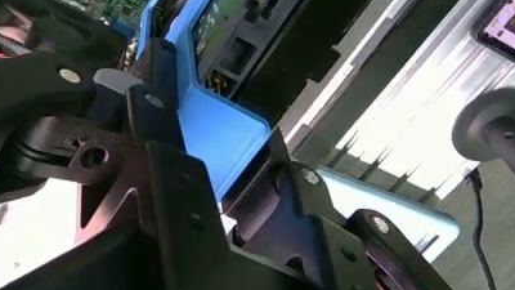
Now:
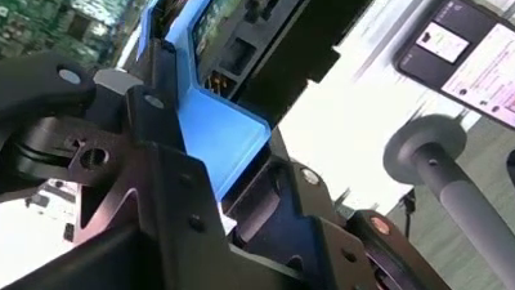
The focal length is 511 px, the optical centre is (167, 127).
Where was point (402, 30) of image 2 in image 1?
[481, 0]
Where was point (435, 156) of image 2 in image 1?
[510, 129]
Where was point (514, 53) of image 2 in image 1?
out of view
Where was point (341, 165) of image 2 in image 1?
[409, 140]
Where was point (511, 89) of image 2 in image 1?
out of view
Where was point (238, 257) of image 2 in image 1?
on the gripper
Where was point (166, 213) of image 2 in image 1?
on the gripper
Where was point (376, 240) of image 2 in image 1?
on the gripper
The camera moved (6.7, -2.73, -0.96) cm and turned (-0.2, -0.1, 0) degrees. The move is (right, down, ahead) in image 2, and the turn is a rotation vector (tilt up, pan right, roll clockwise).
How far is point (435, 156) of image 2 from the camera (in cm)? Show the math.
Same point in image 1: (510, 129)
Lens distortion: small
With the camera's turn undone = (510, 129) rotated by (0.2, 0.1, 0) degrees = (511, 127)
Disparity in x = 511 - 435 = 76 px
Pixels from centre = 511 - 167 = 344 px
Depth = (focal length * move right - pixels from centre * move ahead) / disparity = (511 * 6.7 - 344 * (-0.96)) / 76 = (3423.7 - (-330.24)) / 76 = 3753.94 / 76 = 49.4 cm
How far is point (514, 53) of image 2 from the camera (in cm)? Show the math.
Same point in image 1: out of view, so can't triangulate
Depth: about 44.7 cm
